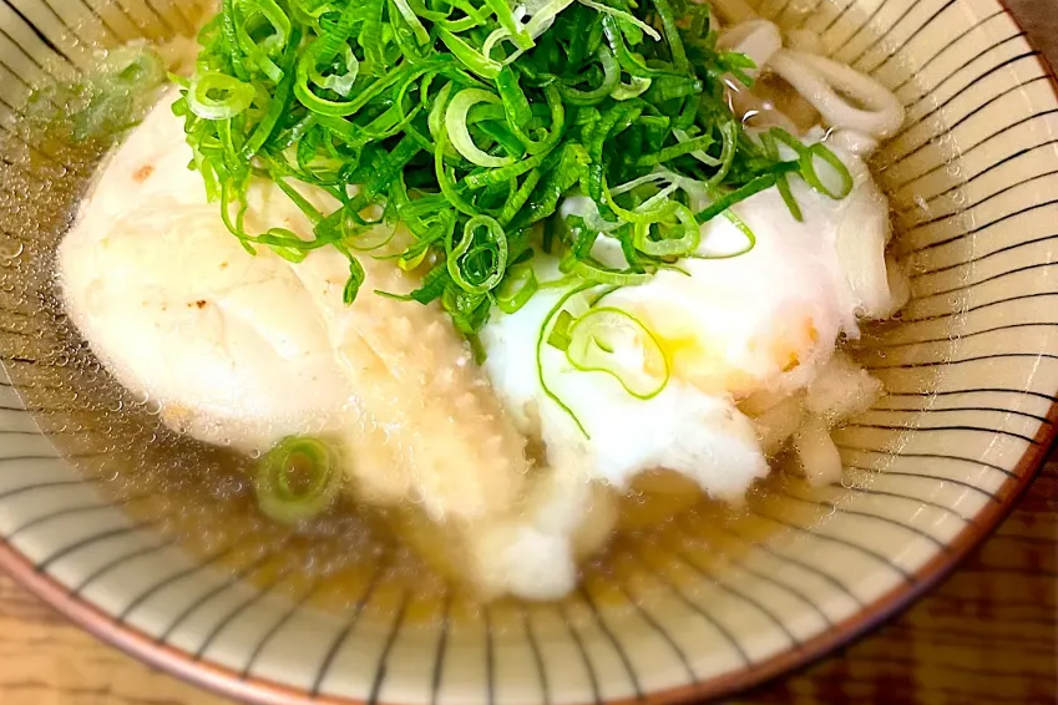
the scallion slice located at (297, 480) → the chopped green onion located at (471, 72) length ... 7.2 centimeters
the scallion slice located at (297, 480) width across ... 1.3 centimeters
